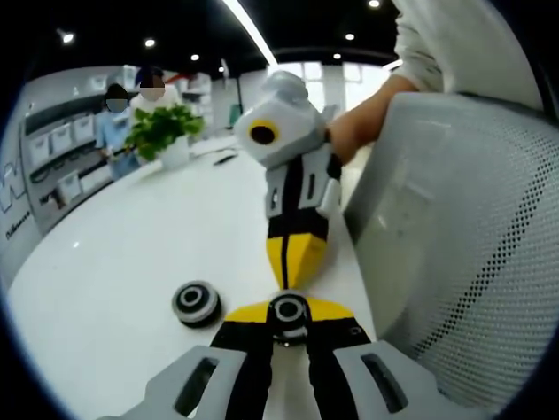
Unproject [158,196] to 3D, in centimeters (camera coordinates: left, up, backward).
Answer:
(31.5, 3.7, -41.5)

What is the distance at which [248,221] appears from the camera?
0.26 meters

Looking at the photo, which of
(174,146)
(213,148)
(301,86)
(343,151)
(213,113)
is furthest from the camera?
(213,113)

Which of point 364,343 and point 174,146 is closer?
point 364,343

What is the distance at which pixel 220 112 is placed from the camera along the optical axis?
14.888 feet

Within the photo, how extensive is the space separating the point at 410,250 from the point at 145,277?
0.28 metres

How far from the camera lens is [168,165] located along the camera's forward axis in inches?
27.28

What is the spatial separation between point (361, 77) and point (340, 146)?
5.55 metres

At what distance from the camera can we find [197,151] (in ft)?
3.53

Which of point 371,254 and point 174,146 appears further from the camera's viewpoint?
point 174,146

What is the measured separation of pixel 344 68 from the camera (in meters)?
3.85

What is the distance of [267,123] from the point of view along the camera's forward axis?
0.490 feet

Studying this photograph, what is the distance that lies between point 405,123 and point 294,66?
540.3 centimetres

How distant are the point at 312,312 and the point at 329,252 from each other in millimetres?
105

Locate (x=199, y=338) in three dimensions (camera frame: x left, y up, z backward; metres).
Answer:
(0.064, -0.100, -0.113)

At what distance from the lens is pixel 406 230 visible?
0.16 m

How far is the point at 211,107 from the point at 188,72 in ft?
3.92

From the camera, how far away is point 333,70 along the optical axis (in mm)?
3927

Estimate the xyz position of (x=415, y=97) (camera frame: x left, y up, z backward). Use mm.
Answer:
(-160, 137, -150)

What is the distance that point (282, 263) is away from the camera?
0.15m

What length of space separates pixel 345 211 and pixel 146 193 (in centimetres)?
53.4

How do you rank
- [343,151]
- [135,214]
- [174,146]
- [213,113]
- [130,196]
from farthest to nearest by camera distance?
1. [213,113]
2. [174,146]
3. [130,196]
4. [135,214]
5. [343,151]

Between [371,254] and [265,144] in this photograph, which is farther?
[371,254]
